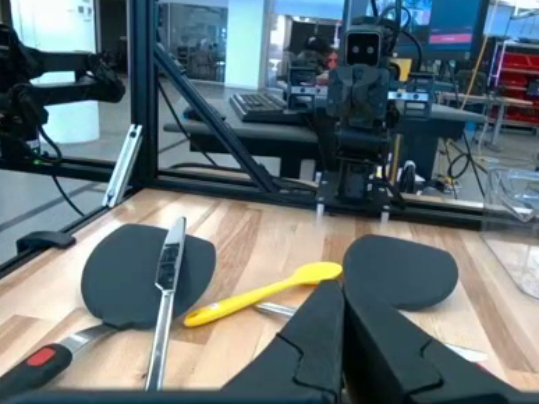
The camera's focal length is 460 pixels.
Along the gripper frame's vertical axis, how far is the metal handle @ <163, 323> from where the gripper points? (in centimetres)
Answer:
down by 15.5 centimetres
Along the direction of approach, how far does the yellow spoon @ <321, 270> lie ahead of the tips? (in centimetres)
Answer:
37.4 centimetres
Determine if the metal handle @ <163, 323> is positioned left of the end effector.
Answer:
yes
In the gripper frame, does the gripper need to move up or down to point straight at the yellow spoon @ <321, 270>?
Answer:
down
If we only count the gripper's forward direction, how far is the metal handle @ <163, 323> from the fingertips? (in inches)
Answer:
8.9 inches
